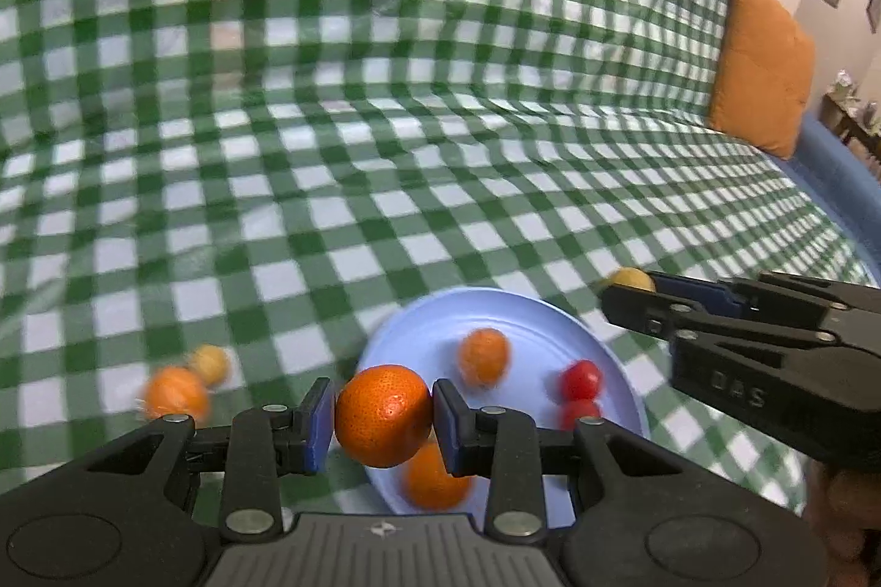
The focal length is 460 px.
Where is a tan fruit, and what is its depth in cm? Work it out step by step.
Pixel: (210, 364)
Endpoints: (196, 348), (225, 378)
Size in the image = sqrt((225 - 196)^2 + (378 - 348)^2) = 42 px
True size: about 2.5 cm
Depth = focal length * true size / size in the image = 460 * 2.5 / 42 = 27.4 cm
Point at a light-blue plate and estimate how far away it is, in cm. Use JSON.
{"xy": [527, 312], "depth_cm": 33.1}
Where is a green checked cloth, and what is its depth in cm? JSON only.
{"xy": [338, 177], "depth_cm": 42.5}
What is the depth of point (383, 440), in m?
0.136
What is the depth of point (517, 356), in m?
0.319
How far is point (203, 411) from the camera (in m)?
0.238
